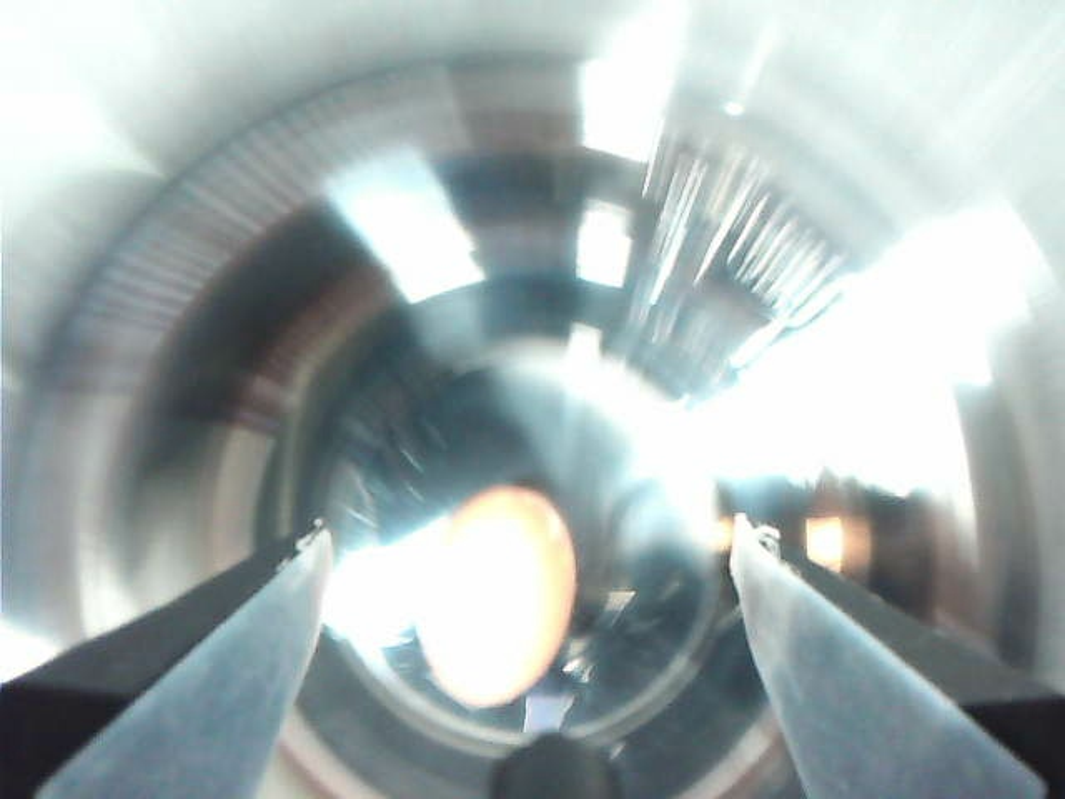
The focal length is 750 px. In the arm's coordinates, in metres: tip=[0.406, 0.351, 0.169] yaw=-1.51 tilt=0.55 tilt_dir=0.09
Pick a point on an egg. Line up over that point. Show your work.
Egg: at (498, 590)
Where the gripper would land: (548, 538)
Error right in the image: about -0.017 m
Error up in the image: about -0.018 m
Image right, in the arm's axes = (cos(yaw), sin(yaw)) = (cos(-1.51), sin(-1.51)) = (0.061, -0.998)
Image up, in the arm's axes = (-sin(yaw), cos(yaw)) = (0.998, 0.061)
Move = error right * image right + error up * image up = -0.017 * (0.061, -0.998) + (-0.018) * (0.998, 0.061) = (-0.019, 0.016) m
Target = tip + move = (0.406, 0.351) + (-0.019, 0.016) = (0.387, 0.367) m
Length of the move = sqrt((-0.019)^2 + 0.016^2) = 0.025 m
Already lined up (within 0.02 m)? 0.025 >= 0.02, so no
